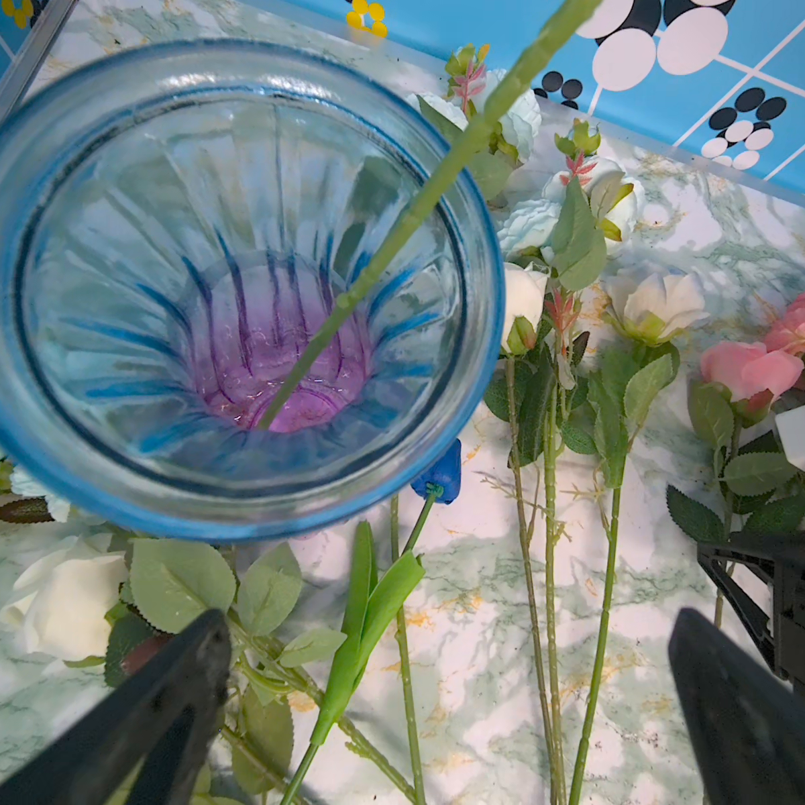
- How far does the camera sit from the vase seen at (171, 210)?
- 0.109 meters
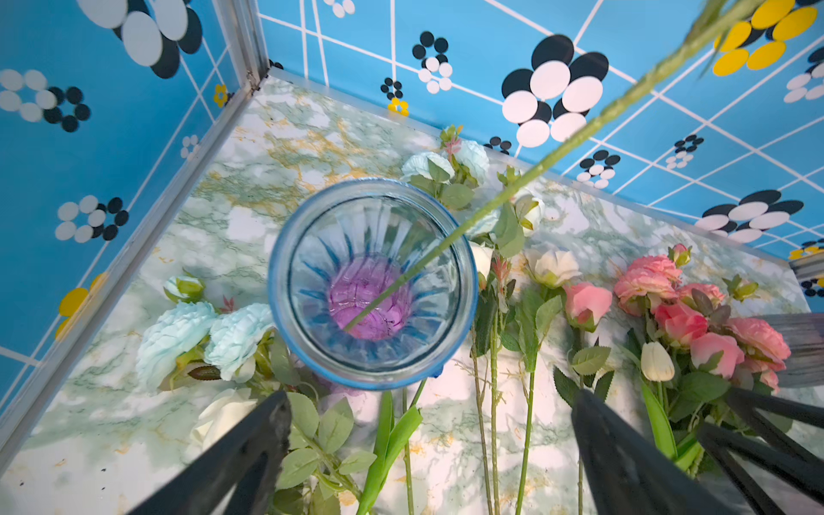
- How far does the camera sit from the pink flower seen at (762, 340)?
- 0.381 meters
